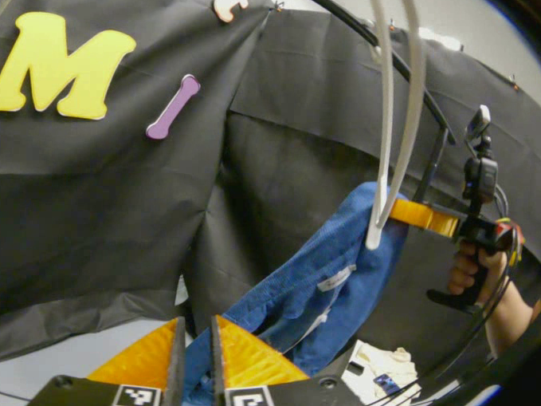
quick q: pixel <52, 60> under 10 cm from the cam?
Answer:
No.
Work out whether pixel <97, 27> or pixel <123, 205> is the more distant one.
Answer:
Pixel <123, 205>.
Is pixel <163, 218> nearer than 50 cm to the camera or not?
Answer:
No.
